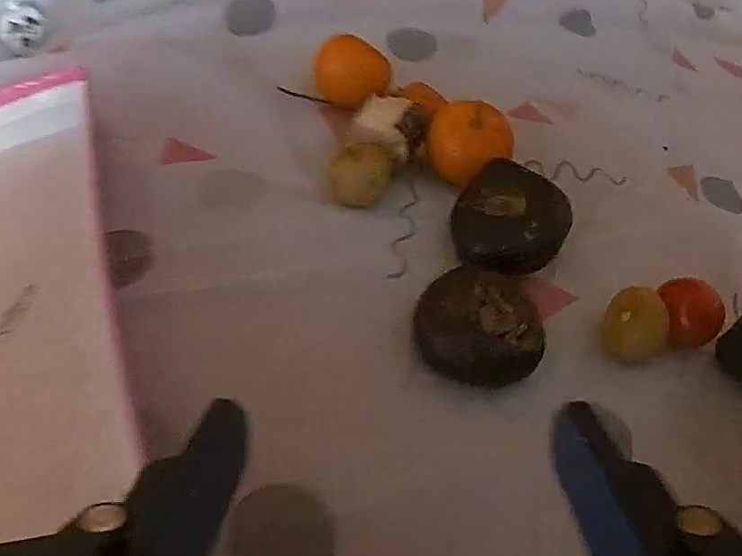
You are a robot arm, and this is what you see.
Would 'it's to the right of the dark round fruit seen at (475, 324)' be a correct hint for locating the tomato seen at (696, 308) in this photo? Format: JSON
Answer: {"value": "yes"}
If a card slides sideways across the lens and the tomato seen at (696, 308) is still visible after the dark round fruit seen at (475, 324) is hidden, which side did the card come from, left or right? Format: JSON
Answer: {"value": "left"}
